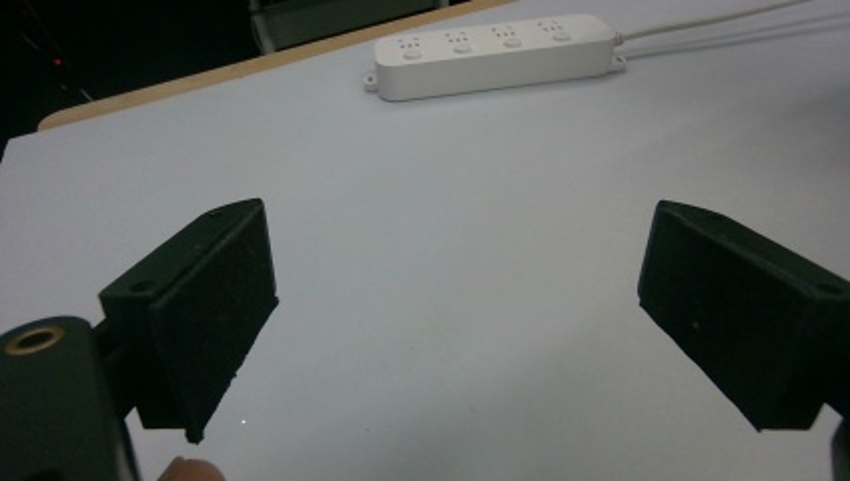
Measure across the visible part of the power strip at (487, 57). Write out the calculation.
Actual size ~ 22.6 cm
Opposite edges: (374, 71), (625, 41)
Size in the image = sqrt((625 - 374)**2 + (71 - 41)**2) = 253 px
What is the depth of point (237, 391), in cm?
18.9
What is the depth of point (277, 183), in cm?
30.1
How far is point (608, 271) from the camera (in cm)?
22.1
